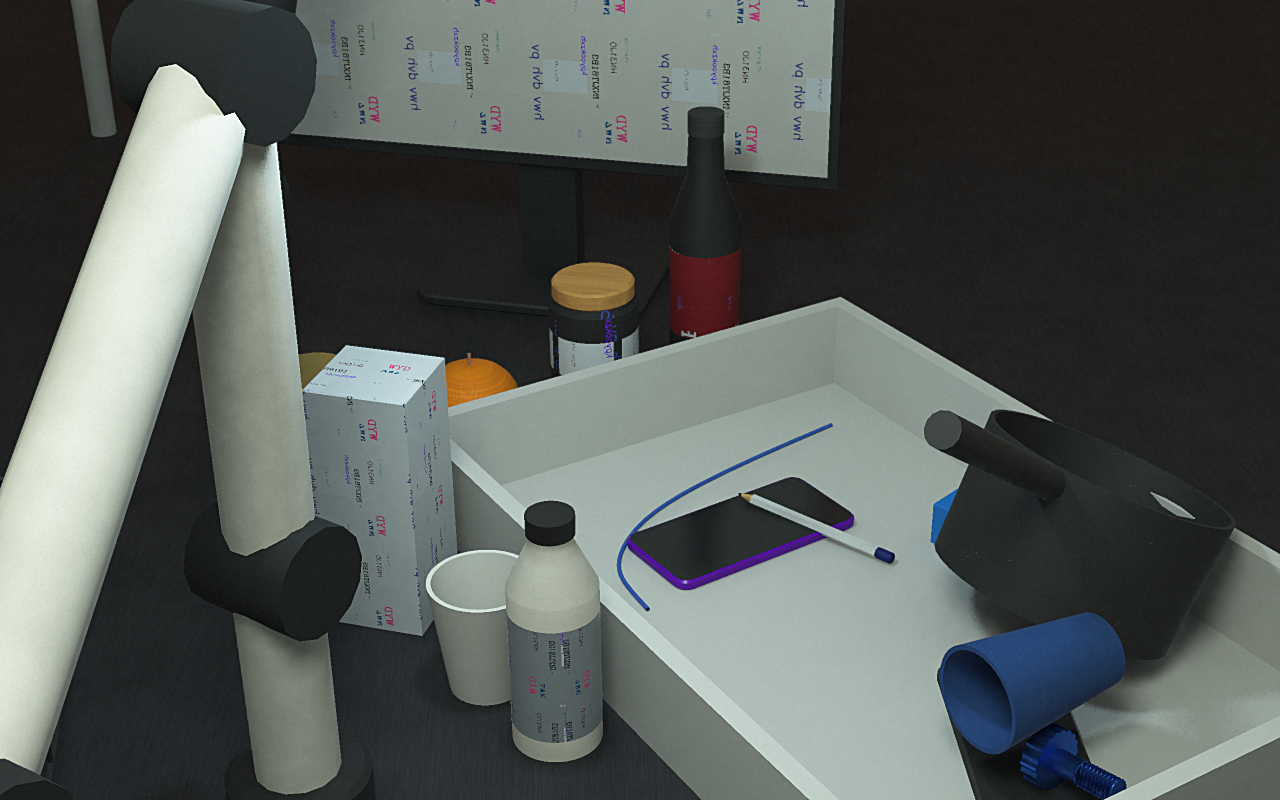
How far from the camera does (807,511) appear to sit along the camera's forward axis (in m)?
1.361

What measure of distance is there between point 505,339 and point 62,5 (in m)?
1.300

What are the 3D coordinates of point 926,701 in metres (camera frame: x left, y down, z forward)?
(-0.183, 0.193, 1.171)

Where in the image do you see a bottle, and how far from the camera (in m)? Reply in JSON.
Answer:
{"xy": [554, 640], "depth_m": 1.083}

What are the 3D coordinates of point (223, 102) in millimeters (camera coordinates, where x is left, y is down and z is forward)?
(190, -136, 836)

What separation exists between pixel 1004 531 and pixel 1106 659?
0.362 ft

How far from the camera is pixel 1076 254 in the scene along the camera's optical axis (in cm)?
180.4

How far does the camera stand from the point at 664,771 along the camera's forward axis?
111.7cm

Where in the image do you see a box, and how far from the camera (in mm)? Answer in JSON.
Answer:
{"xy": [385, 476], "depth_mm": 1190}

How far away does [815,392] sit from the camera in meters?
1.546

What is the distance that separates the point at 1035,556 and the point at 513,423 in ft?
1.440

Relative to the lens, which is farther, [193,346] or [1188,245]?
[1188,245]

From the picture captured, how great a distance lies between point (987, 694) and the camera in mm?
1093

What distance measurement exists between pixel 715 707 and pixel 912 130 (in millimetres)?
1209

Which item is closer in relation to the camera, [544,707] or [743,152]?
[544,707]

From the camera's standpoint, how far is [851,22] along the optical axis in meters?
2.507

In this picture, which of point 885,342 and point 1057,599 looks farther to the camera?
point 885,342

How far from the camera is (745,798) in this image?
1044 millimetres

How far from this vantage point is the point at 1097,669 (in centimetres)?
106.8
